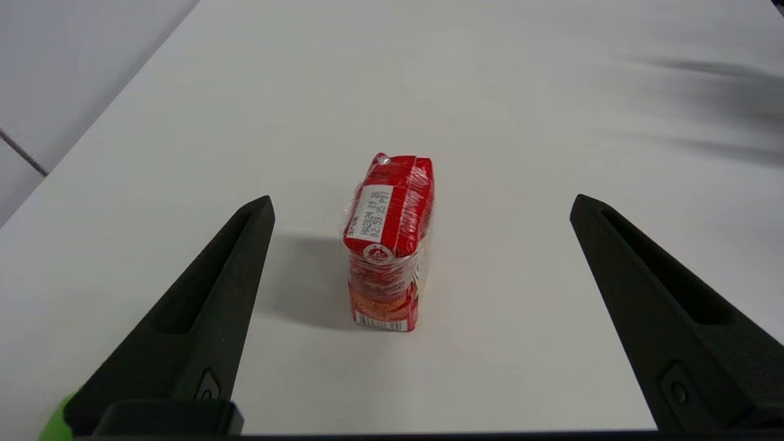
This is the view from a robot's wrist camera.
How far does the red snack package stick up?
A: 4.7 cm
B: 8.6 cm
B

